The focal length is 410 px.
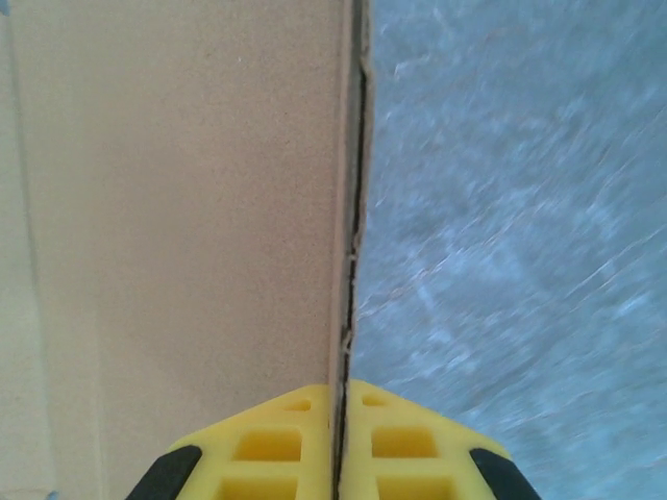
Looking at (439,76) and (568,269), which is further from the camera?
(439,76)

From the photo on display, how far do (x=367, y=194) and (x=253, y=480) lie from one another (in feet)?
0.840

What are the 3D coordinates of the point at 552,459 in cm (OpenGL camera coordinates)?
(14.6, -13.6, -26.3)

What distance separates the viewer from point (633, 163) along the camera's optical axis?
1.026ft

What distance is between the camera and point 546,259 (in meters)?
0.293

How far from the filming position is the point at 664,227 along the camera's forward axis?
0.302 m

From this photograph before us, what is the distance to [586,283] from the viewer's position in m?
0.290

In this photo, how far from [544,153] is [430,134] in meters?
0.089

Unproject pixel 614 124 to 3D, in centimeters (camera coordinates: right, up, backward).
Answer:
(22.5, 10.0, -32.0)

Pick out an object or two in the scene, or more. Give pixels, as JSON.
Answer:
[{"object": "sheet", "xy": [177, 208]}]

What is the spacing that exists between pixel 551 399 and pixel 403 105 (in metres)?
0.235

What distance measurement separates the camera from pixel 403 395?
0.270 metres

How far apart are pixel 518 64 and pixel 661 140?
12.5cm

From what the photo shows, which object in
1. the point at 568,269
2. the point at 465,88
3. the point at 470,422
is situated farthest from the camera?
the point at 465,88

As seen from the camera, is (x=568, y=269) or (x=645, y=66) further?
(x=645, y=66)

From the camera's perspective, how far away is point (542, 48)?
0.333 metres

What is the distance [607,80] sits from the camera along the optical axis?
328 mm

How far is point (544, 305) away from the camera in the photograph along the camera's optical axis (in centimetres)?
28.6
